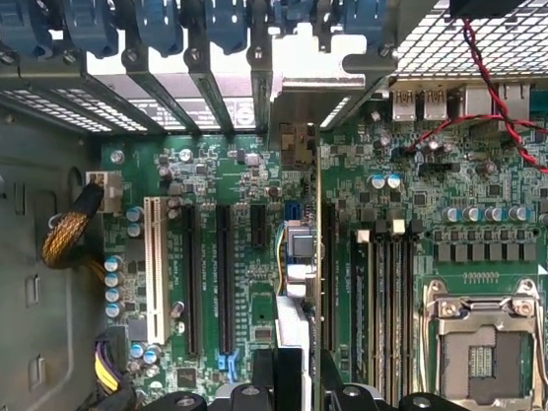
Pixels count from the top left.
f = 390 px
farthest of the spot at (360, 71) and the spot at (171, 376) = the spot at (171, 376)
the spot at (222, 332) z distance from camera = 22.9cm
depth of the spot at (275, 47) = 12.6cm
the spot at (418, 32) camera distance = 14.8cm
